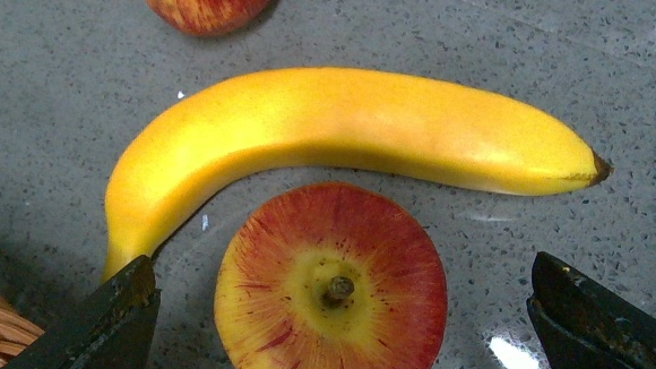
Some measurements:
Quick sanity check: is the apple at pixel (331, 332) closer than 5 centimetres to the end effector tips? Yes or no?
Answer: Yes
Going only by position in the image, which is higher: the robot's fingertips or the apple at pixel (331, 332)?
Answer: The robot's fingertips
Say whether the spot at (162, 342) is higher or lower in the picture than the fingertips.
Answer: Lower
